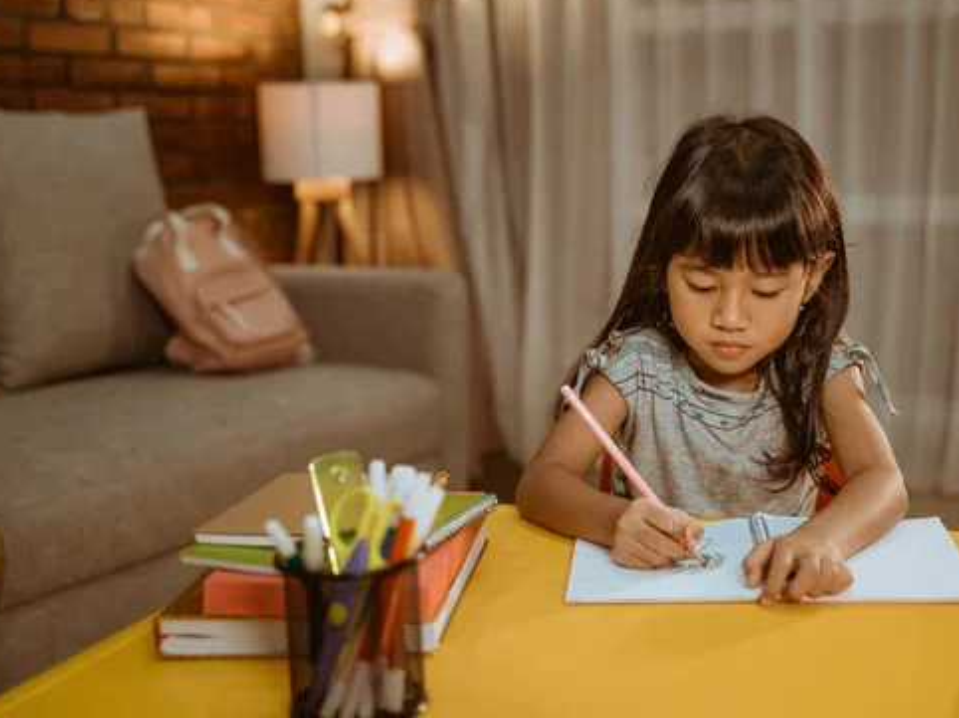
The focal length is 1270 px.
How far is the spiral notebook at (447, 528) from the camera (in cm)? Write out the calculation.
Opposite edges: (182, 564), (495, 501)
Actual size ≈ 24.4 cm
Size in the image = sqrt((495 - 182)^2 + (564 - 501)^2) = 319 px
Distance from the camera = focal length * actual size / size in the image = 1270 * 24.4 / 319 = 97.1 cm
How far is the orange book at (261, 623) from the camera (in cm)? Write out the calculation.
Opposite edges: (160, 642), (468, 583)
Actual size ≈ 23.0 cm
Size in the image = sqrt((468 - 160)^2 + (642 - 583)^2) = 314 px
Distance from the camera = focal length * actual size / size in the image = 1270 * 23.0 / 314 = 93.0 cm
